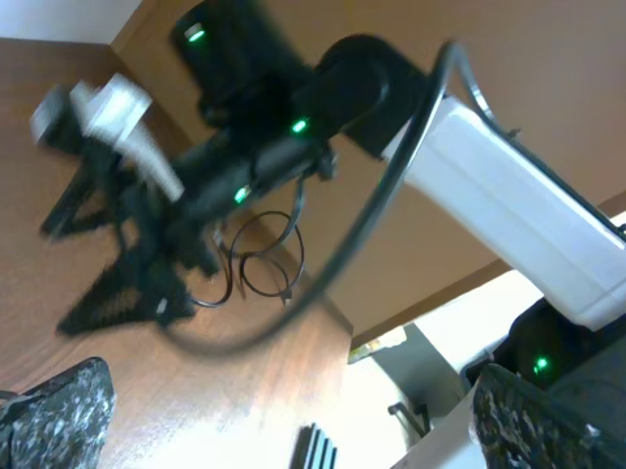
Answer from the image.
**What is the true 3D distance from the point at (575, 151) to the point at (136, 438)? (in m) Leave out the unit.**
0.806

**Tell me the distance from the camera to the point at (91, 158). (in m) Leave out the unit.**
0.230

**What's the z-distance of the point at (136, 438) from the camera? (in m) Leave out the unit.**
0.435

